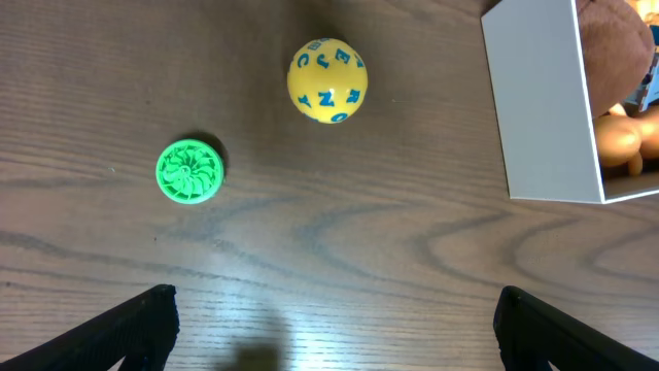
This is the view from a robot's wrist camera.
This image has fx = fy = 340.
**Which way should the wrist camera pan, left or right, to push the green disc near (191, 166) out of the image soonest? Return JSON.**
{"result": "right"}

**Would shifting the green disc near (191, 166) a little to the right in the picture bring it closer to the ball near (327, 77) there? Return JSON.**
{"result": "yes"}

